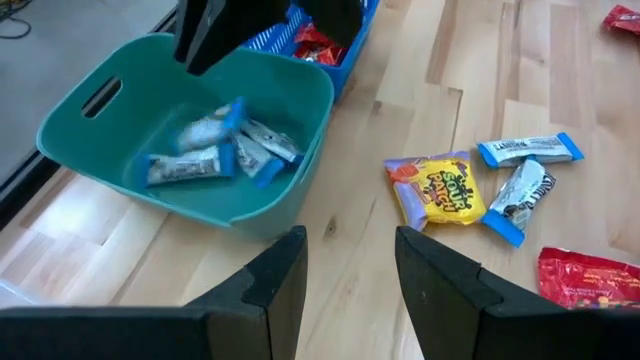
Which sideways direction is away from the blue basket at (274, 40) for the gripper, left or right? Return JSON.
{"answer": "right"}
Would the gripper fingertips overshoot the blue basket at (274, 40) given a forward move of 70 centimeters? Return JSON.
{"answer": true}
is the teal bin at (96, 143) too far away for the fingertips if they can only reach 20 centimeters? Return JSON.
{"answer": true}
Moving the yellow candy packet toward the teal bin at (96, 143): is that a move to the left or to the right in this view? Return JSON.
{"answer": "left"}
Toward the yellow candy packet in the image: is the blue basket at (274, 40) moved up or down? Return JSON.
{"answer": "down"}
